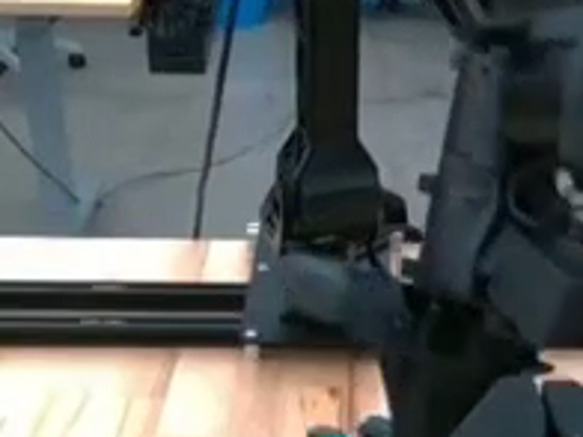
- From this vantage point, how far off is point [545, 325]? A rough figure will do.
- ~16 in.
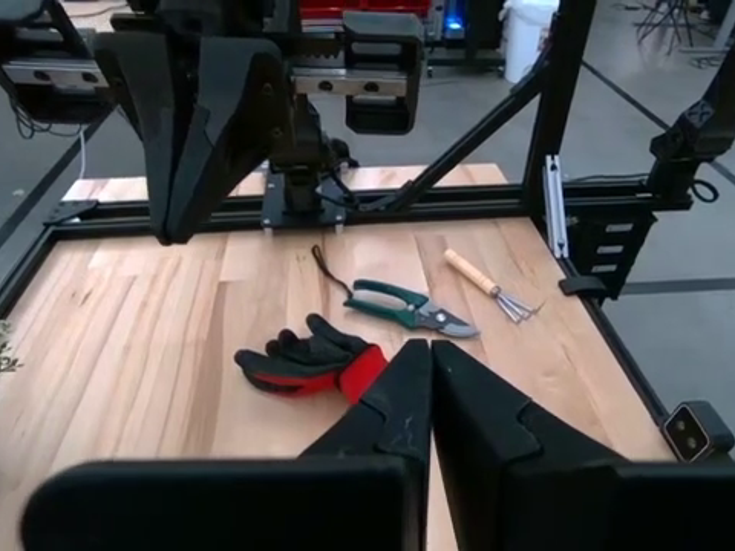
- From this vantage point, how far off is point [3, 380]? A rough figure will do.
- ~21 in.
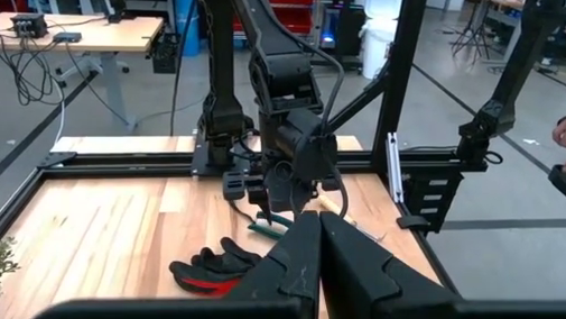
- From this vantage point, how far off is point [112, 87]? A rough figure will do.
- ~103 in.
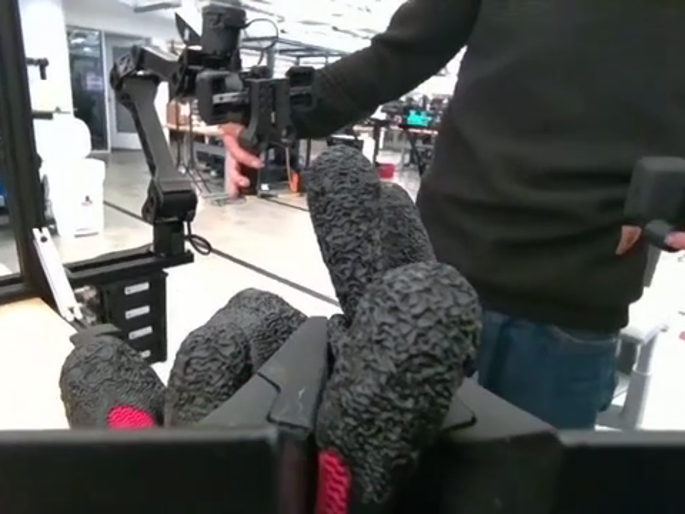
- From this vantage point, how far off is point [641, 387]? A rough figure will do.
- ~45 in.
